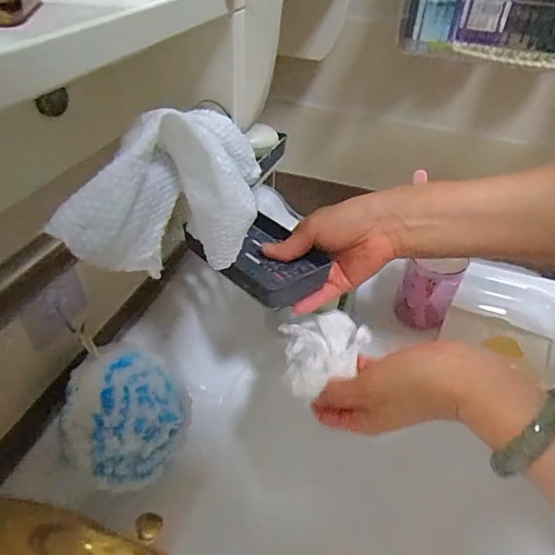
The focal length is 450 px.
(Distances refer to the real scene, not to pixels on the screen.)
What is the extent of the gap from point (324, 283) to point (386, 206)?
0.09 m

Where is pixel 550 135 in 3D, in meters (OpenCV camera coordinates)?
(0.297, -0.155, 0.488)

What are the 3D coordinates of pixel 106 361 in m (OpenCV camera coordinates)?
(-0.127, 0.063, 0.332)

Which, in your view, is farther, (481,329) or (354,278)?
(481,329)

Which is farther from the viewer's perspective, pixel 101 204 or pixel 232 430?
pixel 232 430

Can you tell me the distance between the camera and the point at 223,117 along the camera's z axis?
0.28 m

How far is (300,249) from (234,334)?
5.69 inches

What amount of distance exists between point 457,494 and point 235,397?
9.91 inches

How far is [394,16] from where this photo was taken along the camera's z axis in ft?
1.56

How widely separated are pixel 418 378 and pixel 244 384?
23.1 cm

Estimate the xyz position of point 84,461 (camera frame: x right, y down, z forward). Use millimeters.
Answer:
(-132, 126, 306)

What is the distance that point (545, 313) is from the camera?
21.19 inches

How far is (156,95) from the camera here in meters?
0.28

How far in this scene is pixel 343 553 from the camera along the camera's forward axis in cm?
45.2

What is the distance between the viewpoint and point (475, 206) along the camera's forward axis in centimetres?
35.2

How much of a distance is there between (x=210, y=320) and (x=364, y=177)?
0.28 meters

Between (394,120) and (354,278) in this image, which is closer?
(354,278)

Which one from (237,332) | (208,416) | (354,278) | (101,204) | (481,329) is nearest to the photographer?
(101,204)

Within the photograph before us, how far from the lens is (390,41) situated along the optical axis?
0.49m

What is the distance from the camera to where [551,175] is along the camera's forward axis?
0.33 meters

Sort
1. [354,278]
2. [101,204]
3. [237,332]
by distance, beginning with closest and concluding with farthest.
[101,204], [354,278], [237,332]

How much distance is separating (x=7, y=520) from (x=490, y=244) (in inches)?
13.84

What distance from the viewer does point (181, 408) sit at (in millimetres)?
365
